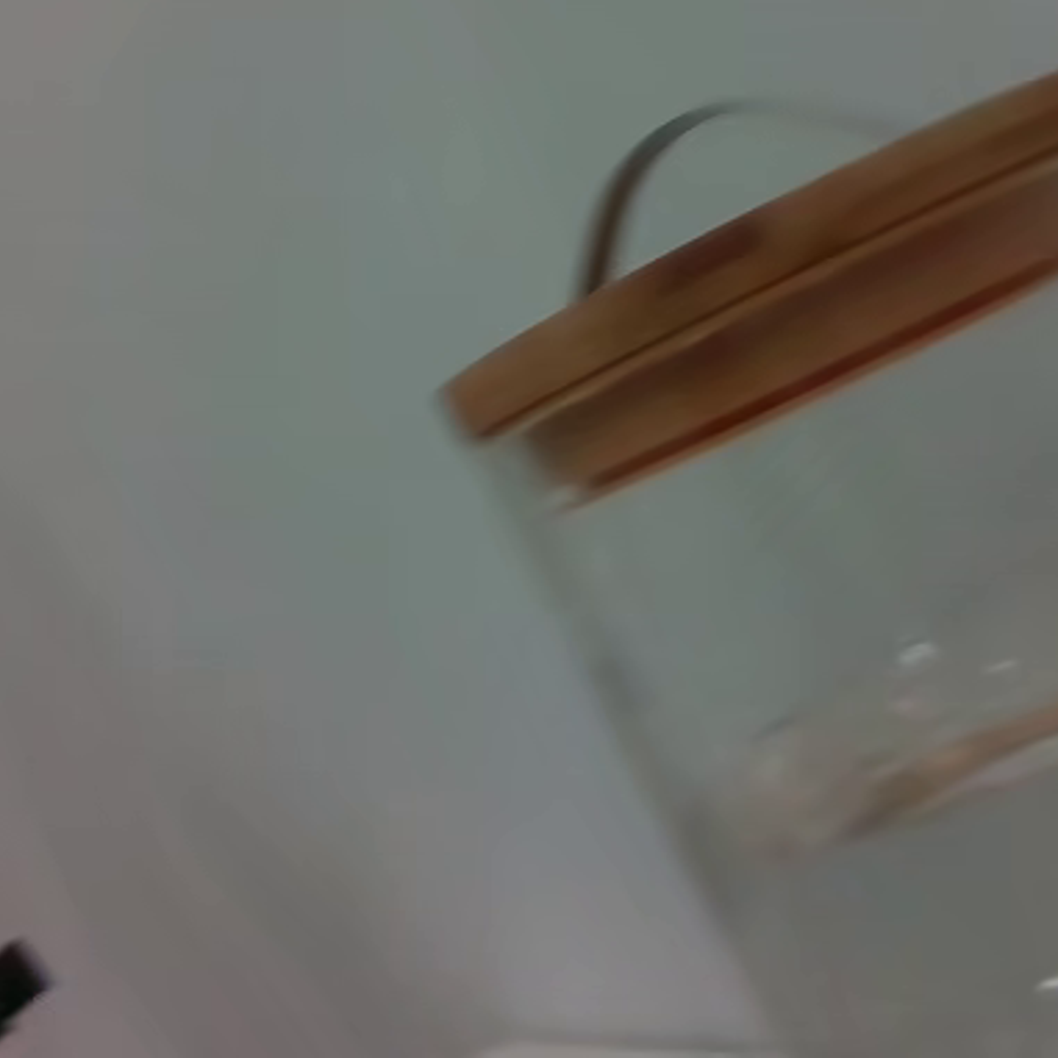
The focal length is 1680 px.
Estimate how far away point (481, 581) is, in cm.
47.4
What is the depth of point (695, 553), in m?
0.400
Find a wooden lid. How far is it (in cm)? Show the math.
Location: (920, 237)
Opposite edges: (758, 210), (841, 380)
Size in pixels = √((841 − 758)² + (380 − 210)²) = 189 px
True size ≈ 3.3 cm
Depth = focal length × true size ÷ size in pixels = 1680 × 3.3 ÷ 189 = 29.3 cm
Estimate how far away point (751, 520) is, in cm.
38.9
